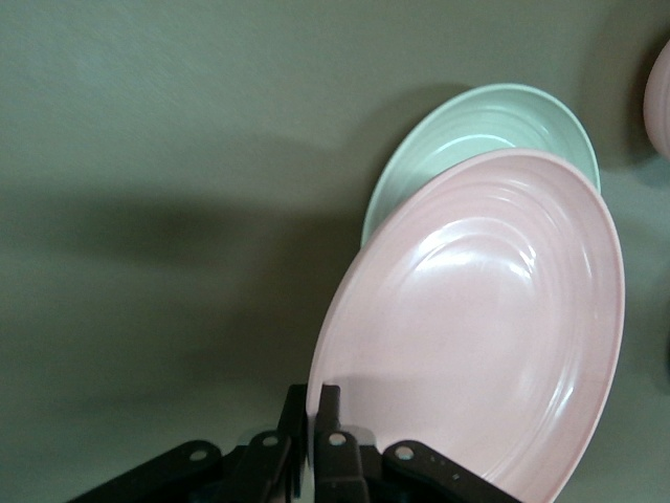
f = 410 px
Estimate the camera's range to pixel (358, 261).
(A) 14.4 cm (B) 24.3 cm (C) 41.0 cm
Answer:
A
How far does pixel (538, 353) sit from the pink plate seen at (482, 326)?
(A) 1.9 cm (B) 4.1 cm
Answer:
B
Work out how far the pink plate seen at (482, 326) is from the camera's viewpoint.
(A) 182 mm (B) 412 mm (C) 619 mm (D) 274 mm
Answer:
A
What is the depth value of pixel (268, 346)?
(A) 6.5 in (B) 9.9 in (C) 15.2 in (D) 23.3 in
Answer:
B
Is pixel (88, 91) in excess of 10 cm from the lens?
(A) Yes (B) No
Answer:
A
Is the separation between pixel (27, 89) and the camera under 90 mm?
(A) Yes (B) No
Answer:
B
